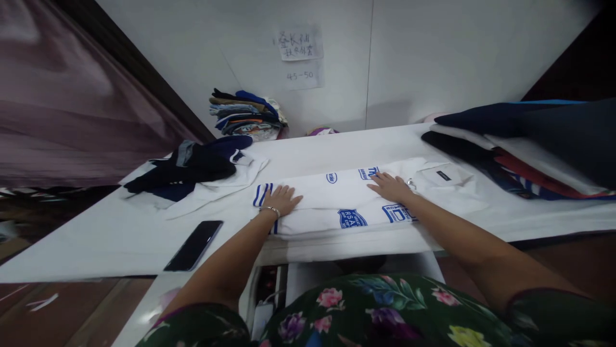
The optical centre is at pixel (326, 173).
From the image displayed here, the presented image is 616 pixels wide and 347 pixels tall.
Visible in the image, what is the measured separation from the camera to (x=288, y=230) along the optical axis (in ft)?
1.27

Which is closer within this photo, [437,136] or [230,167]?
[230,167]

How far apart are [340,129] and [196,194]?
4.628ft

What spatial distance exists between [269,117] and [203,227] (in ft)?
3.33

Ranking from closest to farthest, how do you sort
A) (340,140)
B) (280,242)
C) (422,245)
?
(422,245) → (280,242) → (340,140)

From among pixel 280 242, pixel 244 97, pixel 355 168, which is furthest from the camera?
pixel 244 97

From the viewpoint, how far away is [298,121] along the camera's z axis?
148.3 centimetres

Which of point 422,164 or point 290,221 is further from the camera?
point 422,164

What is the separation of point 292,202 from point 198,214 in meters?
0.35

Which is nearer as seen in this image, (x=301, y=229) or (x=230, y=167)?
(x=301, y=229)

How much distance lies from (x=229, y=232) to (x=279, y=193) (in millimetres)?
202

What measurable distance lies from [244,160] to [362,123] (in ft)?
4.29

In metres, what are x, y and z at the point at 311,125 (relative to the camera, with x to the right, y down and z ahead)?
(-0.158, -0.654, 1.528)

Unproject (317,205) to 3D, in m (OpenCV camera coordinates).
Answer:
(-0.027, 0.127, 0.459)

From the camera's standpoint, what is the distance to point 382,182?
499 mm

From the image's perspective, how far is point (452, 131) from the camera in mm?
583

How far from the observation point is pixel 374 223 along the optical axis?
1.260 feet

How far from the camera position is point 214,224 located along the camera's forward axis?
474mm

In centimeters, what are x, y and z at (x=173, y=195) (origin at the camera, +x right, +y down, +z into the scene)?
(-58.0, 10.9, 56.5)

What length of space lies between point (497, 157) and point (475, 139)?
10.1 cm

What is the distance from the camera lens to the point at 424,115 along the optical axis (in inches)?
57.42

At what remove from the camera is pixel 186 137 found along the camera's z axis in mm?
1547

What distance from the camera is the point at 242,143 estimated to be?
0.85 meters
